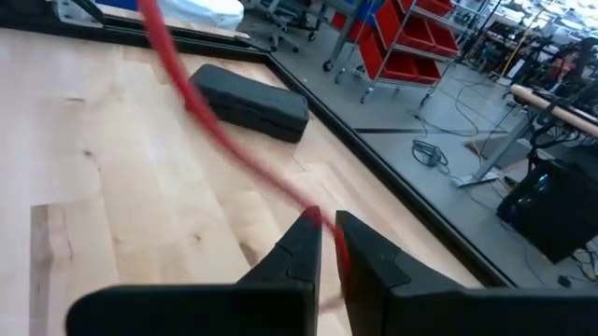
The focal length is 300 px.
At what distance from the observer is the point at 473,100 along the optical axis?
4.38 m

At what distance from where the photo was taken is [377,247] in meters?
0.07

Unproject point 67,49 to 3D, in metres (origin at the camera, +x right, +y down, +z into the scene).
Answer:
(-0.309, -0.159, 0.398)

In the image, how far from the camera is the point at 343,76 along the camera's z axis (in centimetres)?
341.1

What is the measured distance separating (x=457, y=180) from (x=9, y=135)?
2495 mm

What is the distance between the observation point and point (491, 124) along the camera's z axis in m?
3.75

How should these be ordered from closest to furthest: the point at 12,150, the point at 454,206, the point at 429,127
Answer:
the point at 12,150 → the point at 454,206 → the point at 429,127

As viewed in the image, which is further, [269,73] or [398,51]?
[398,51]

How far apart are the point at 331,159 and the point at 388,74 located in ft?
9.14

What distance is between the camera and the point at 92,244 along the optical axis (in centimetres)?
21.0

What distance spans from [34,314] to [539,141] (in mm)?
2617

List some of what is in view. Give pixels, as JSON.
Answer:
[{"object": "red cord", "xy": [217, 131]}]

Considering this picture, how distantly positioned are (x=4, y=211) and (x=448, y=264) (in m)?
0.39

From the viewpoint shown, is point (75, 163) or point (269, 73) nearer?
point (75, 163)

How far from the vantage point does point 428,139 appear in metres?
2.81

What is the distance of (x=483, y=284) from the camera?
31.6 cm

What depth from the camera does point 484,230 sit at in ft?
6.24

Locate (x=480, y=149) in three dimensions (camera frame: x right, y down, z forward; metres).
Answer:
(1.766, -0.197, 2.947)
